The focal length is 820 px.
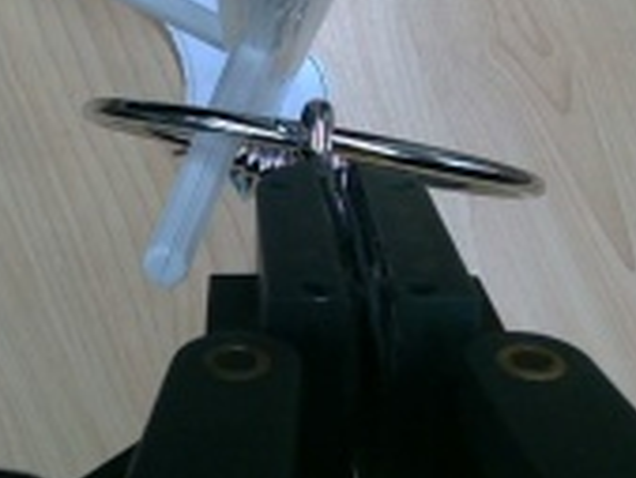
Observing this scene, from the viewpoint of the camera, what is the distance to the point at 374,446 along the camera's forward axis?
0.086 meters

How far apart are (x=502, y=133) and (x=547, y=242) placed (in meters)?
0.050

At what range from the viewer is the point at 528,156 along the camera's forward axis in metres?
0.347

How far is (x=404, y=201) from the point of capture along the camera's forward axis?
0.103 metres

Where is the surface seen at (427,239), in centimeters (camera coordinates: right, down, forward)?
(1.2, 0.0, 9.3)

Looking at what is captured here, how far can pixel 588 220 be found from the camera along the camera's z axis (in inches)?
13.85

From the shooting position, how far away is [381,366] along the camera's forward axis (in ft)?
0.275

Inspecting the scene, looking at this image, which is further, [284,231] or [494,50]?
[494,50]

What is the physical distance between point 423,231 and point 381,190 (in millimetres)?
16

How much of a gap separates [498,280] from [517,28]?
0.348 ft

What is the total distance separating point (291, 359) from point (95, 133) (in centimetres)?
27.6

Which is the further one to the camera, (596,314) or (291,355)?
(596,314)

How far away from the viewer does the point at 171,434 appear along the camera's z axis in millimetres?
64

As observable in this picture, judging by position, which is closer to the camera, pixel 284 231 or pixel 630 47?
pixel 284 231

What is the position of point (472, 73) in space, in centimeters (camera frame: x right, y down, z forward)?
(6.4, -7.0, 34.4)

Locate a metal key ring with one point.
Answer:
(314, 141)

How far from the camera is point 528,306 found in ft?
1.153

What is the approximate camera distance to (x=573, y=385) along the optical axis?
0.072 meters
